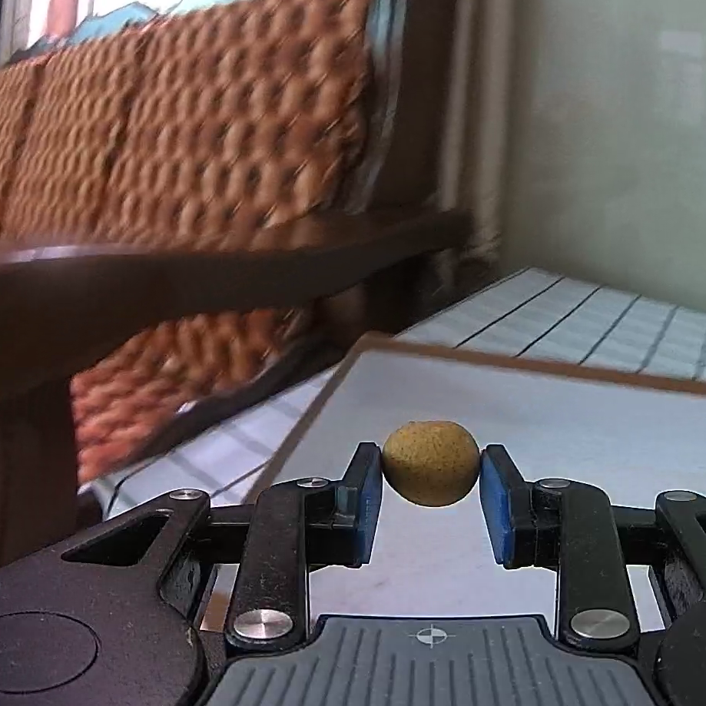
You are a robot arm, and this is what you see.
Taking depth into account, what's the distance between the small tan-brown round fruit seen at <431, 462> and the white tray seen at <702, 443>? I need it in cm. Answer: 26.4 cm
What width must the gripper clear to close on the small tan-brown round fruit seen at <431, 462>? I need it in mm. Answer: 23 mm
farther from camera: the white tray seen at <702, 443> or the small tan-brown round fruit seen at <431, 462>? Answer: the white tray
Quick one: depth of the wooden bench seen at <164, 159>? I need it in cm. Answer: 73.5 cm
